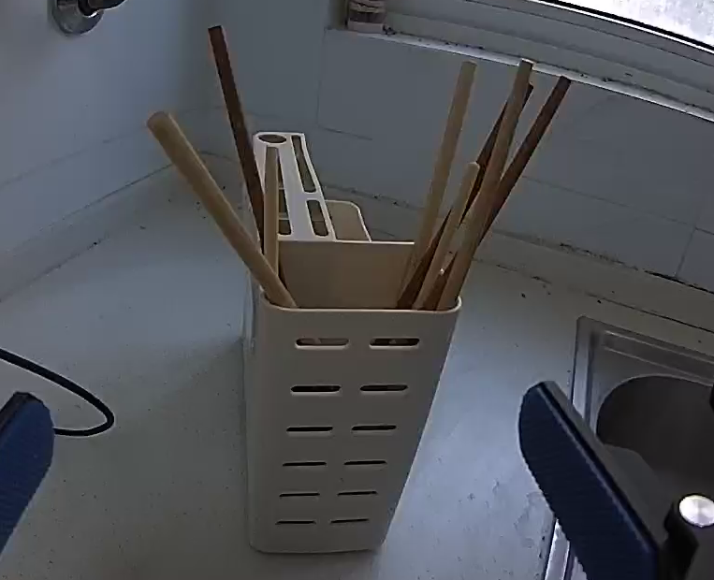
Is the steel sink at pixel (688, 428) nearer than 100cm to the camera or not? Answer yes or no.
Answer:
Yes.
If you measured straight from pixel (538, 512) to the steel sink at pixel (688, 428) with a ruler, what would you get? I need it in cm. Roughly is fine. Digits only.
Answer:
28
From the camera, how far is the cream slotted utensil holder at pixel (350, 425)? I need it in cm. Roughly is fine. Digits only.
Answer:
24
